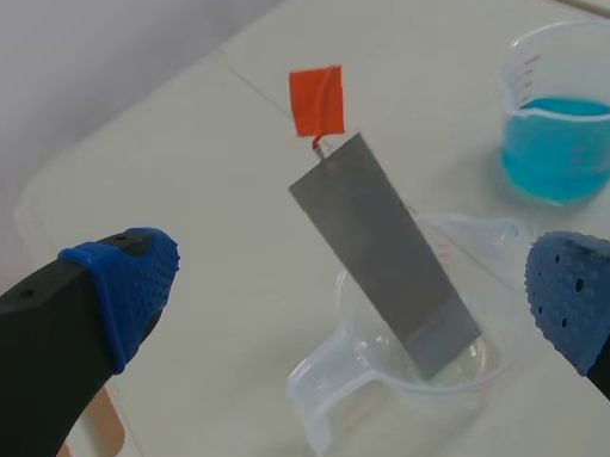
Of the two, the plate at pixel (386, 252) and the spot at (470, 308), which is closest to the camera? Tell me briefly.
The plate at pixel (386, 252), it seems.
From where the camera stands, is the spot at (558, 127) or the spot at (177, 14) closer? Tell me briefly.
The spot at (558, 127) sits closer.
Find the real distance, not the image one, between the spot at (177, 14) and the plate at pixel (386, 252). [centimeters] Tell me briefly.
It comes to 52.2 centimetres.
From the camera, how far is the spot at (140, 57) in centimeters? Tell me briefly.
Its depth is about 61.9 centimetres.
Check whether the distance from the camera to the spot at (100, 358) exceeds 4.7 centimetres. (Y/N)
Y
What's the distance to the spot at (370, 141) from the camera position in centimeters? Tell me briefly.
Close to 39.9 centimetres.
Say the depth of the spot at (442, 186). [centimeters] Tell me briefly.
Approximately 35.7 centimetres.
